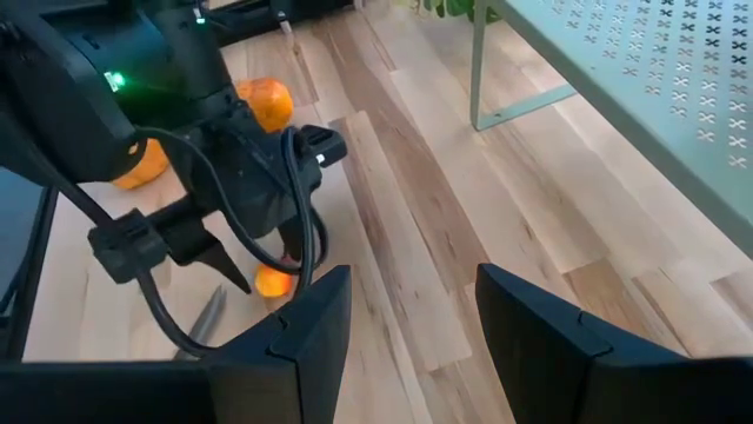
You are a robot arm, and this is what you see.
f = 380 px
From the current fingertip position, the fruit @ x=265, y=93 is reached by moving 13.3 cm left, 3.4 cm up and 30.9 cm forward.
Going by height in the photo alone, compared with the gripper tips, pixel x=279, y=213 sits higher.
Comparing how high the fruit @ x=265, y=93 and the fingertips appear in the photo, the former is higher.
